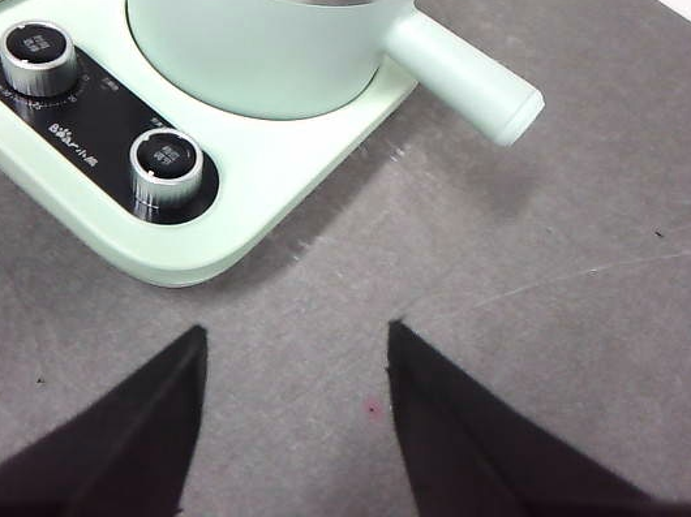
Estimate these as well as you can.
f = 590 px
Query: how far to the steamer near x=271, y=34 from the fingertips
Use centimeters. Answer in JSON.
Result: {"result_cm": 18.0}
